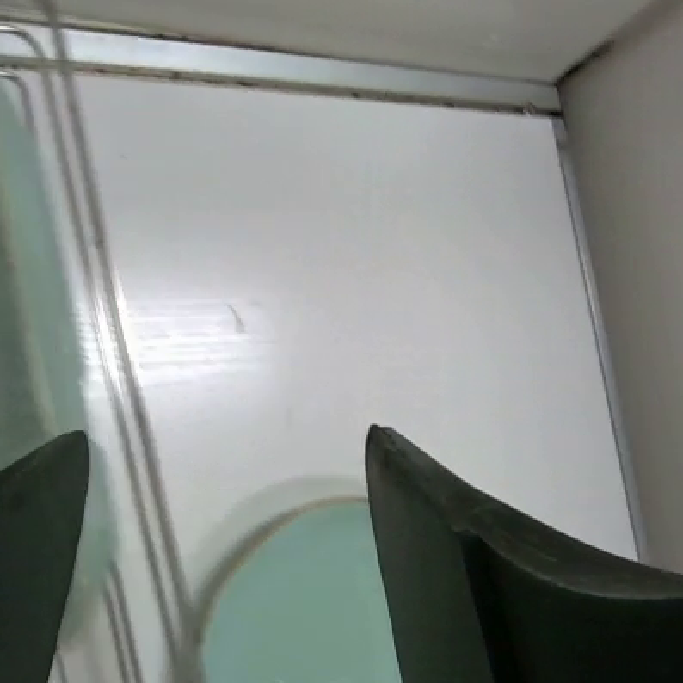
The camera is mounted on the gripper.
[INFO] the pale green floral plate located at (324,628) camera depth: 0.39 meters.
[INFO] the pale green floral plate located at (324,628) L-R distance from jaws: 0.05 meters to the right.
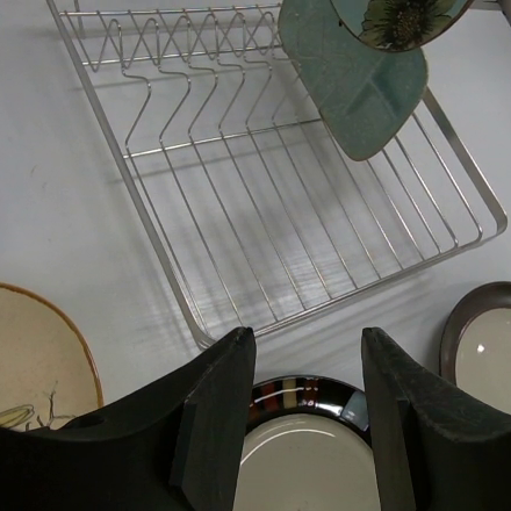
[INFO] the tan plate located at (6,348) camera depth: 0.33 meters.
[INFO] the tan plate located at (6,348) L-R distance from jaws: 0.23 meters to the left.
